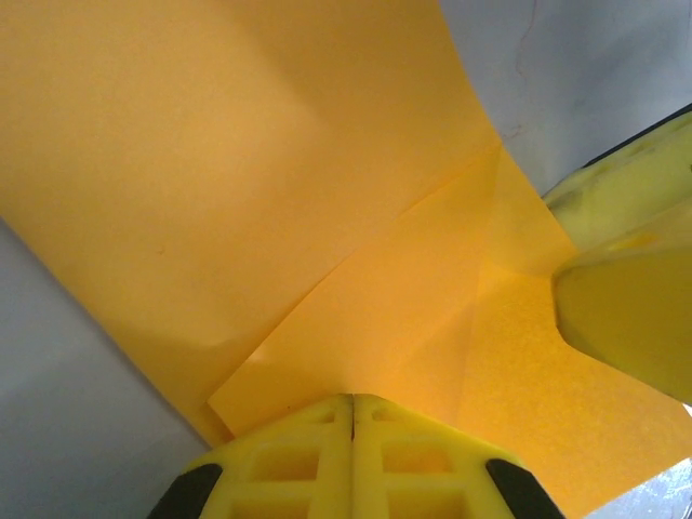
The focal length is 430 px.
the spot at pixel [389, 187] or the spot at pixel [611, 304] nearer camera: the spot at pixel [611, 304]
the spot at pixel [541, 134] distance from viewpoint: 12.6 centimeters
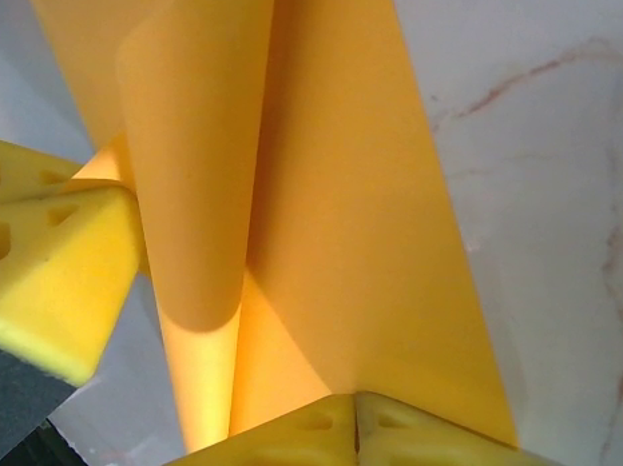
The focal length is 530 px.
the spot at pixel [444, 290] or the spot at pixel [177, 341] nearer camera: the spot at pixel [444, 290]
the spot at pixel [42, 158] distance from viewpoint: 11.6 centimeters
